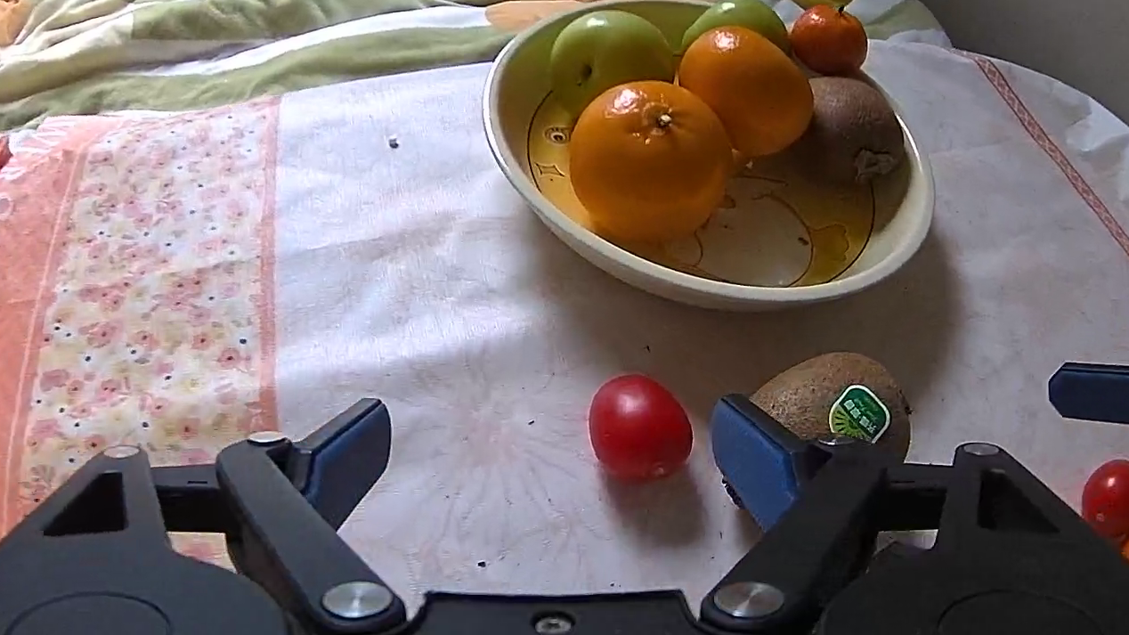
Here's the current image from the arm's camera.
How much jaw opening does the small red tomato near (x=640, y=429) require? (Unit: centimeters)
3.1
